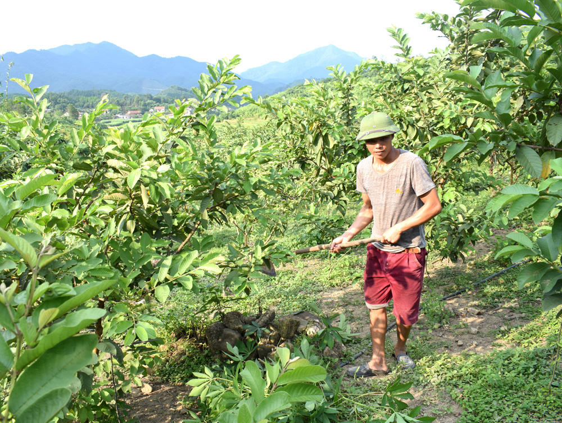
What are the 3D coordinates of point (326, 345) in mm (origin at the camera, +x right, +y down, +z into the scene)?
(341, 1015, 2945)

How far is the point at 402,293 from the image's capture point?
2785 mm

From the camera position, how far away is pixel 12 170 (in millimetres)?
6234

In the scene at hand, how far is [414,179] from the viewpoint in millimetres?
2590

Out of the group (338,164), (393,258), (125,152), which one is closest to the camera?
(125,152)

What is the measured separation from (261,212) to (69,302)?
192 cm

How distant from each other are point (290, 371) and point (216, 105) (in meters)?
1.89

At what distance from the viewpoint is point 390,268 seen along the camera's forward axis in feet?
9.16

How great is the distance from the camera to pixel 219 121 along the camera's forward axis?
24.7 m

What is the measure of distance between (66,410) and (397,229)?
205 centimetres

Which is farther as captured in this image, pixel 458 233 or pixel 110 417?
pixel 458 233

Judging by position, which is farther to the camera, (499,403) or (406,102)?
(406,102)

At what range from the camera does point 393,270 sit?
278 centimetres

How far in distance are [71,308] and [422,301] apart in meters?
3.78

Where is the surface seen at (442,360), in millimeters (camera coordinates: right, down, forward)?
(1212, 1119, 2930)

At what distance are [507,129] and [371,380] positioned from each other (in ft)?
6.45

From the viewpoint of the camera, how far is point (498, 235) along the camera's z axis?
5.41m

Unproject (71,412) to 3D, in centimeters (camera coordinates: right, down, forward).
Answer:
(-104, 100, 193)

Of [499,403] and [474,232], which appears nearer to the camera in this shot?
[499,403]

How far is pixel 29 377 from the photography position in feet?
1.70

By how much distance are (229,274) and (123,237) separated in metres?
0.62

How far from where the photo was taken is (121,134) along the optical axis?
7.01ft

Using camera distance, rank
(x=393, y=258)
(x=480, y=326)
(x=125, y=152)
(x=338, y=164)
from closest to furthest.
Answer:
(x=125, y=152)
(x=393, y=258)
(x=480, y=326)
(x=338, y=164)
